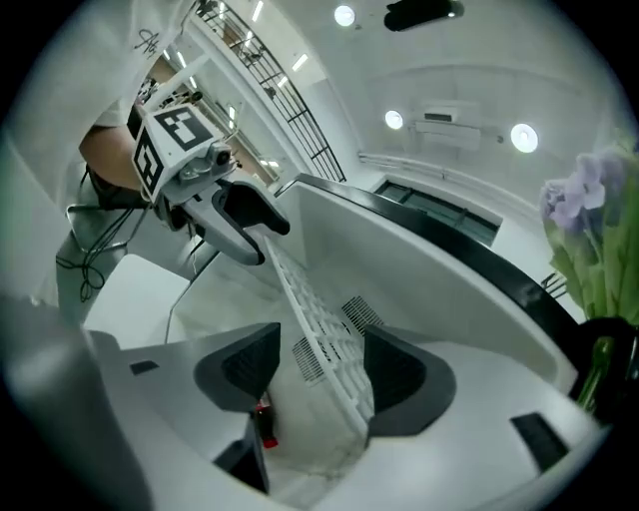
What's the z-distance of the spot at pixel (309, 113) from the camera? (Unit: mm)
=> 3278 mm
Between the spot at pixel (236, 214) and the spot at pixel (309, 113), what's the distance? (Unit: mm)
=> 4900 mm
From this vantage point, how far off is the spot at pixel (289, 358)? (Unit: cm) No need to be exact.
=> 30 cm
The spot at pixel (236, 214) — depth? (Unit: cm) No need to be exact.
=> 19 cm
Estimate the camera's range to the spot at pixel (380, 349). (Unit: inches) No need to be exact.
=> 3 in
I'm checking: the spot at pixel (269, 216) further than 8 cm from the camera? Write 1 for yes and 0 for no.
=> 1
